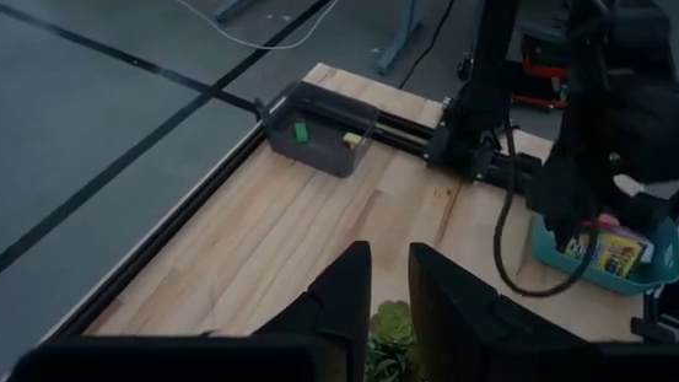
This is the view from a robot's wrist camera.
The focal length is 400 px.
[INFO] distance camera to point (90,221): 163.5 cm
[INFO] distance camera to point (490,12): 57.4 cm
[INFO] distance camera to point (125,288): 59.9 cm
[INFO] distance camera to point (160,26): 266.4 cm
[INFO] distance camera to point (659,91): 33.9 cm
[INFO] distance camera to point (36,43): 245.8 cm
